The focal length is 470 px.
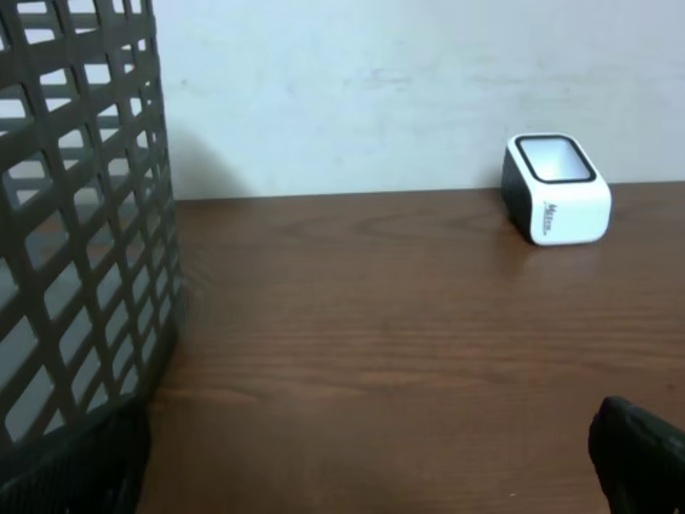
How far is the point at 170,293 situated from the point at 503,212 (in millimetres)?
394

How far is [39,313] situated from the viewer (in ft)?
0.573

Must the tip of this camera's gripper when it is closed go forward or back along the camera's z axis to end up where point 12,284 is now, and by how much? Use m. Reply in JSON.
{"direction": "forward", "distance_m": 0.072}

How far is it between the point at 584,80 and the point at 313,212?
0.375 metres

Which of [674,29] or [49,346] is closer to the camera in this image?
[49,346]

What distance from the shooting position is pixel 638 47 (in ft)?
1.766

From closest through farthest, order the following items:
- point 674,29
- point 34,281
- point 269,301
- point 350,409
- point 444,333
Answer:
point 34,281 → point 350,409 → point 444,333 → point 269,301 → point 674,29

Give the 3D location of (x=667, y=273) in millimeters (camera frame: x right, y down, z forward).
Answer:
(319, 16, 434)

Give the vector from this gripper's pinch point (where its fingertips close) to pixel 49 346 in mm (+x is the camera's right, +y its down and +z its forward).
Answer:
(-117, 1, 89)

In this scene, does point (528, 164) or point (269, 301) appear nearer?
point (269, 301)

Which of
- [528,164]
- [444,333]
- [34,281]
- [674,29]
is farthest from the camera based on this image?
[674,29]

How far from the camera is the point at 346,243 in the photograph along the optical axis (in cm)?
50.7

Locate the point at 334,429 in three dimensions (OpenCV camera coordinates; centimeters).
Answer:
(-0.5, 11.1, 29.8)

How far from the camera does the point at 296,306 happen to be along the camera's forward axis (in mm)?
412

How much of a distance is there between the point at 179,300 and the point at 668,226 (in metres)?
0.537

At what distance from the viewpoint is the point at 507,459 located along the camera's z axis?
272 mm

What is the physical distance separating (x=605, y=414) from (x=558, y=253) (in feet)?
1.389

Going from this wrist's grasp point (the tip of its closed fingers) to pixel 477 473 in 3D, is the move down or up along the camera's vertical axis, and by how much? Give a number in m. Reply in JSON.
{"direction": "down", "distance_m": 0.093}

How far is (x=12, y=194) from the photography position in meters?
0.160

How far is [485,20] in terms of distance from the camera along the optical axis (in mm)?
517

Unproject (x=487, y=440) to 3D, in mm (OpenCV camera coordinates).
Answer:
(91, 115, 284)

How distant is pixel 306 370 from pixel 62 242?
0.633ft

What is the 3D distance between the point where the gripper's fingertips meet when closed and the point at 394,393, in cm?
23.7

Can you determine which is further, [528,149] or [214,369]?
[528,149]

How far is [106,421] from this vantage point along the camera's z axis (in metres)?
0.087

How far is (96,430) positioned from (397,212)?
508 mm

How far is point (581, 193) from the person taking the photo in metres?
0.466
